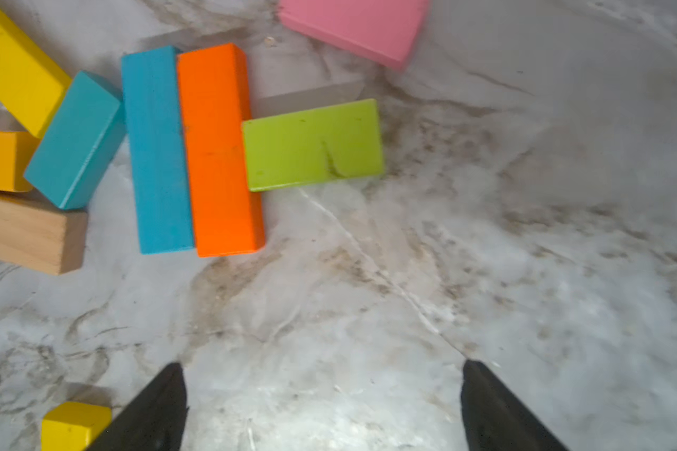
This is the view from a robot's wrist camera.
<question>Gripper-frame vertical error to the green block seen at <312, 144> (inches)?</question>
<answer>In the tool frame, the vertical correction needed to align with the green block seen at <312, 144> is 1.3 in up.</answer>
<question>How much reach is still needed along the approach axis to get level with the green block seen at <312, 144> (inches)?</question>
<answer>In the gripper's forward direction, the gap from the tips to the green block seen at <312, 144> measures 3.1 in.</answer>
